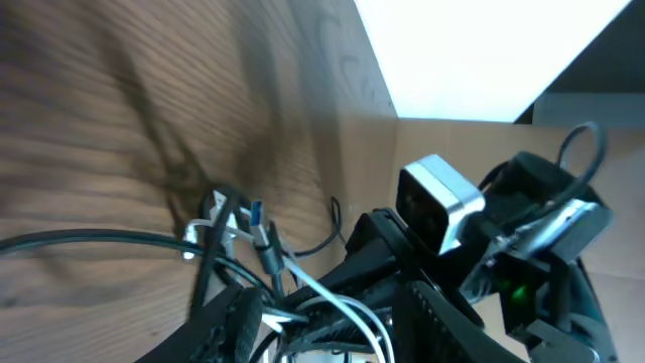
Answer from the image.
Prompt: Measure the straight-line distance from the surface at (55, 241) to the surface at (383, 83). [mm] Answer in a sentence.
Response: The actual distance between the surface at (55, 241) and the surface at (383, 83) is close to 786mm.

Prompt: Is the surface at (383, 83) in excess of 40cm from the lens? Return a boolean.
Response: true

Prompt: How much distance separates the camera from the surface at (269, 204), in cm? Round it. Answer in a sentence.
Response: The camera is separated from the surface at (269, 204) by 30cm.

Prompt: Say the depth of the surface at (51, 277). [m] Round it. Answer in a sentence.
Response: The surface at (51, 277) has a depth from the camera of 0.13m.

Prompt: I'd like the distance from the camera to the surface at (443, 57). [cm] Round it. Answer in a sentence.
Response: The estimated depth of the surface at (443, 57) from the camera is 71cm.

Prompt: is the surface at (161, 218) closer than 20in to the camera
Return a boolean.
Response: true

